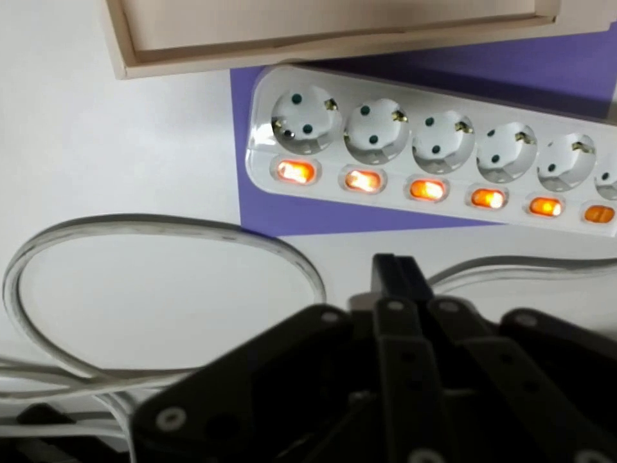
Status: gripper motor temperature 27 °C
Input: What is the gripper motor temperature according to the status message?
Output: 27 °C
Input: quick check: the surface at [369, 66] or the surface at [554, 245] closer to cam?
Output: It's the surface at [369, 66].
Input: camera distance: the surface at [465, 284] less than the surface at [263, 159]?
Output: no
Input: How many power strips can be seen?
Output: There is one power strip in view.
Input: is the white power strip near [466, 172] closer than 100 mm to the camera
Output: no
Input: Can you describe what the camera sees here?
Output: A white power strip with round sockets and glowing orange switches lies on a flat purple item on a pale surface. Part of a light wooden frame or tray is at the top, and grey-white cables are looped at the lower left. The black gripper covers much of the bottom of the view.
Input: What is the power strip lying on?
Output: The power strip is lying on a flat purple item.
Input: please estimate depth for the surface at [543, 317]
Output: That's 120 mm.
